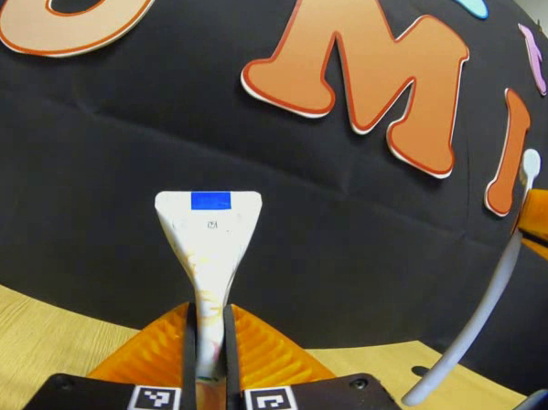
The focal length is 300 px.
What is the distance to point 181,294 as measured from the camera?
0.395 metres

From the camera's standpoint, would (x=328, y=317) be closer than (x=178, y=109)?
No

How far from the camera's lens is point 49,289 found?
1.108ft

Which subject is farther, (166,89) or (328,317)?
(328,317)

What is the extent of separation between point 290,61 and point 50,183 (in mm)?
379

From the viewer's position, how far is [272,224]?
397 millimetres

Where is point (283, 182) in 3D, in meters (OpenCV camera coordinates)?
(0.013, -0.034, 0.386)

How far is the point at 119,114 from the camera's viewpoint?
31.2 cm

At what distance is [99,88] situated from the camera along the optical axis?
0.971 ft

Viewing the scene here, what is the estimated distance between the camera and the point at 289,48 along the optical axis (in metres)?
0.348

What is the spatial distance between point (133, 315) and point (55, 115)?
358 mm

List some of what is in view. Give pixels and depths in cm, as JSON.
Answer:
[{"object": "toothpaste", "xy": [209, 242], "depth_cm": 13.8}]

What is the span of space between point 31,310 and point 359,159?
55.9 cm

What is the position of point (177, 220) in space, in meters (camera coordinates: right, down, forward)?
(-0.048, 0.009, 0.139)

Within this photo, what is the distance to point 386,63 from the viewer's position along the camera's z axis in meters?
0.383

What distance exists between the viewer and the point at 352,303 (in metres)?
0.490

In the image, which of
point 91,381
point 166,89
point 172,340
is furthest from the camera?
point 166,89

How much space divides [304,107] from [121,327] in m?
0.465
